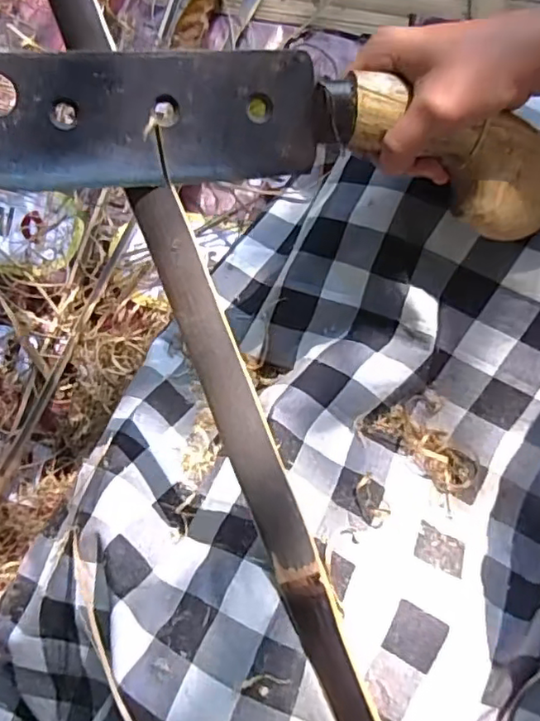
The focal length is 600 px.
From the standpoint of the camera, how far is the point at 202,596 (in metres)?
0.348

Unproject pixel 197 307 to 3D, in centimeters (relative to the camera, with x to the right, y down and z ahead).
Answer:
(-4.1, -3.0, 32.4)

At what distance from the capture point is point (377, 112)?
0.332m

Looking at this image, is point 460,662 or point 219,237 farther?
point 219,237

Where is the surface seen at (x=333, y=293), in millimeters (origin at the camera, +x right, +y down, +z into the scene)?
(46, -51, 443)

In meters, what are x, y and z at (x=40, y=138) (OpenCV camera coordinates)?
(-0.118, -0.115, 0.290)

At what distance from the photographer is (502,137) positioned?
0.356m

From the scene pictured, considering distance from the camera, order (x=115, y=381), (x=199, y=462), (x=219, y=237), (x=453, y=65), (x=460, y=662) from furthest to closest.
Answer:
1. (x=219, y=237)
2. (x=115, y=381)
3. (x=199, y=462)
4. (x=460, y=662)
5. (x=453, y=65)

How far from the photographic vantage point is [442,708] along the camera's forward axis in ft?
1.119

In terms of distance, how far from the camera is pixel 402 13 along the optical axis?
0.655 m

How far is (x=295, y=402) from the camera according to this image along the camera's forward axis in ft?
1.333

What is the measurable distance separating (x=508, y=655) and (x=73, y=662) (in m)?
0.267

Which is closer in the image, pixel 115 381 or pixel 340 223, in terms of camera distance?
pixel 340 223

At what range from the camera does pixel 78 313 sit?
523 millimetres

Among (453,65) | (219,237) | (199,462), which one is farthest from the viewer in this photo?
(219,237)

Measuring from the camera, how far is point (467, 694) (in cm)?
34.3

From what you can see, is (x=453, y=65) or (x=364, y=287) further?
(x=364, y=287)

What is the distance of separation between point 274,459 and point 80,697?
24.1cm

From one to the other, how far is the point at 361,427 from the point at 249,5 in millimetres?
497

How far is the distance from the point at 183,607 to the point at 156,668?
0.107 ft

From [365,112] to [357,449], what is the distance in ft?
0.694

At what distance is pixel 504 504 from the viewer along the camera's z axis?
427mm

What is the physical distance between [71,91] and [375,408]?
275 mm
